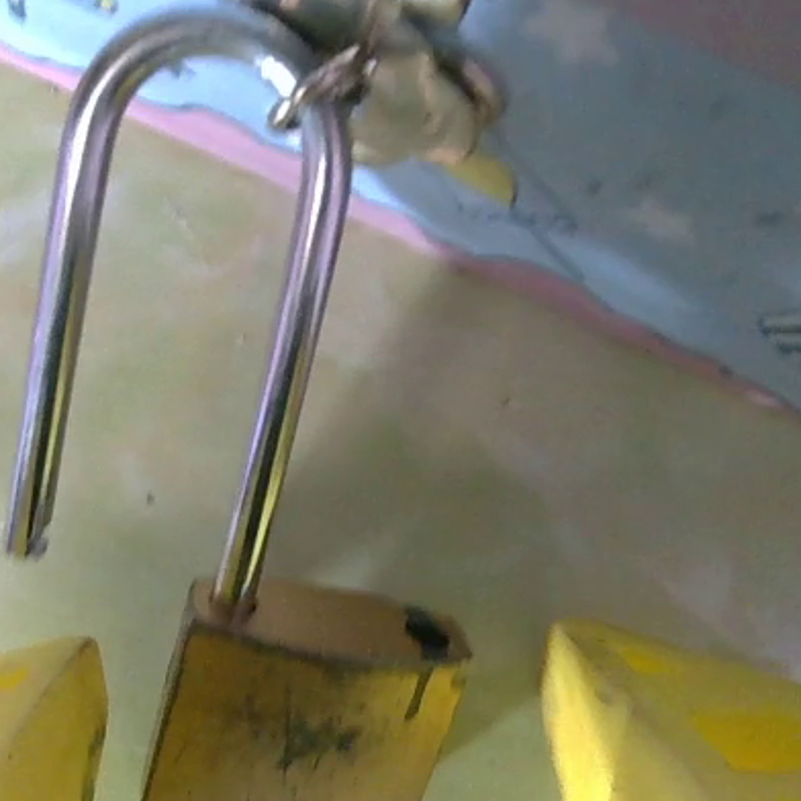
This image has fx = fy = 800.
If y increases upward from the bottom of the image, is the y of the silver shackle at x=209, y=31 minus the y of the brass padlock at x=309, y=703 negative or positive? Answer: positive
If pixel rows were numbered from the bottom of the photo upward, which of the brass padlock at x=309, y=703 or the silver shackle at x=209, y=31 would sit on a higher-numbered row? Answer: the silver shackle
